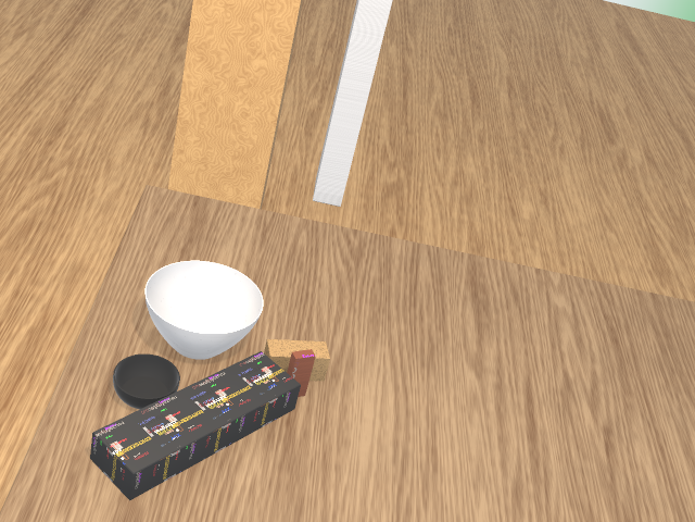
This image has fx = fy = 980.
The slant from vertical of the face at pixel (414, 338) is 90°.
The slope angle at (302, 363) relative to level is 89°.
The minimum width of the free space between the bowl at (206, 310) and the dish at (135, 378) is 0.022 metres.
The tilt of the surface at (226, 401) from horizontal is 0°.
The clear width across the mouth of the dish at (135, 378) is 0.071 metres.
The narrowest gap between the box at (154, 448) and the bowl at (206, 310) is 0.024 metres.
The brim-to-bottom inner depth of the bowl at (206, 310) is 0.071 metres.
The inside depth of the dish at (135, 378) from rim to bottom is 0.026 metres.
